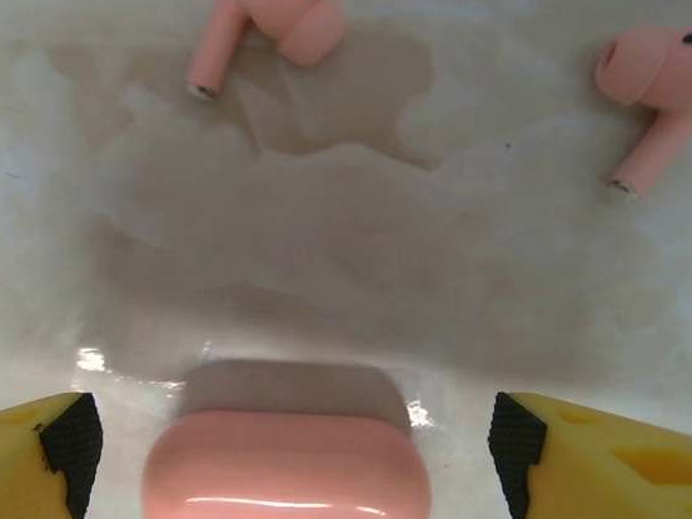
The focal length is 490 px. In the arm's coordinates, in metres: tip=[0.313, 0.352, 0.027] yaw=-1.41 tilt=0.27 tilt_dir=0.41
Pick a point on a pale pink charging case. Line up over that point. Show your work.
Pale pink charging case: pixel (223, 469)
Where the gripper would land: (302, 375)
Offset right in the image ≈ -0.015 m
Offset up in the image ≈ -0.011 m
Image right, in the arm's axes = (cos(yaw), sin(yaw)) = (cos(-1.41), sin(-1.41)) = (0.160, -0.987)
Image up, in the arm's axes = (-sin(yaw), cos(yaw)) = (0.987, 0.160)
Move = offset right * image right + offset up * image up = -0.015 * (0.160, -0.987) + (-0.011) * (0.987, 0.160) = (-0.013, 0.013) m
Goal = tip + move = (0.313, 0.352) + (-0.013, 0.013) = (0.300, 0.365) m
Length of the move = sqrt((-0.013)^2 + 0.013^2) = 0.018 m
Lined up to begin with (within 0.02 m)? 0.018 < 0.02, so yes
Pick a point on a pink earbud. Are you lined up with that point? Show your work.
Pink earbud: pixel (646, 69)
Where the gripper would land: (302, 375)
Offset right in the image ≈ 0.060 m
Offset up in the image ≈ 0.063 m
Image right, in the arm's axes = (cos(yaw), sin(yaw)) = (cos(-1.41), sin(-1.41)) = (0.160, -0.987)
Image up, in the arm's axes = (-sin(yaw), cos(yaw)) = (0.987, 0.160)
Move = offset right * image right + offset up * image up = 0.060 * (0.160, -0.987) + 0.063 * (0.987, 0.160) = (0.072, -0.049) m
Goal = tip + move = (0.313, 0.352) + (0.072, -0.049) = (0.385, 0.303) m
Length of the move = sqrt(0.072^2 + (-0.049)^2) = 0.087 m
Lined up (within 0.02 m)? 0.087 >= 0.02, so no
